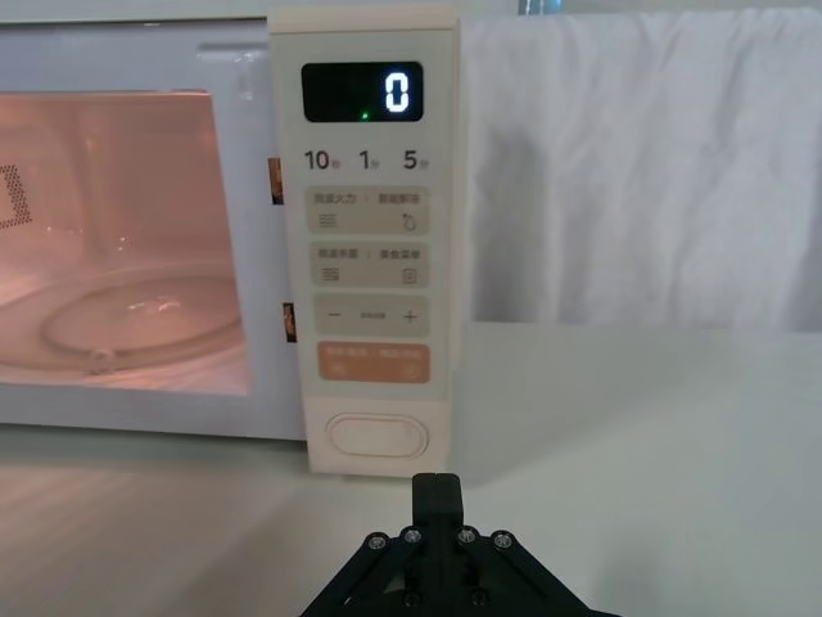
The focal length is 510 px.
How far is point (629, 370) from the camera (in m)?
0.439
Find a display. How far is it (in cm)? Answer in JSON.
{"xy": [362, 94], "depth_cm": 21.7}
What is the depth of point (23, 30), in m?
0.219
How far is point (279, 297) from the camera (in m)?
0.260
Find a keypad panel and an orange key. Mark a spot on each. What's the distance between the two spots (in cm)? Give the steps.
Keypad panel: at (375, 436), depth ≈ 28.4 cm
Orange key: at (375, 361), depth ≈ 26.6 cm
Gap in the image plane ≈ 4.4 cm
Depth gap = 28.4 - 26.6 = 1.8 cm
Total distance = √(gap in the image plane² + depth gap²) = √(4.4² + 1.8²) = 4.8 cm
